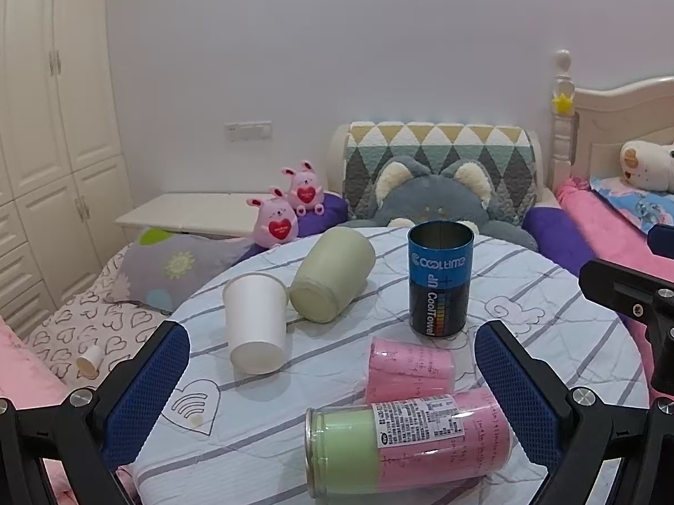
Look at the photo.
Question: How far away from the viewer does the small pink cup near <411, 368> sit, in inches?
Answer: 9.3in

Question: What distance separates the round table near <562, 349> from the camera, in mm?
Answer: 282mm

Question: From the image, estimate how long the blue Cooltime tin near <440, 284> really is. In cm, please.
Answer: 12.2cm

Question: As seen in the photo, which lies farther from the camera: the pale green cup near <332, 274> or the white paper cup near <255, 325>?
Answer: The pale green cup

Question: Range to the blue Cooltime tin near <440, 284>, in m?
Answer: 0.309m

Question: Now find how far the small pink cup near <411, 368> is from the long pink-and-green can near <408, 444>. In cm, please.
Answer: 7.0cm

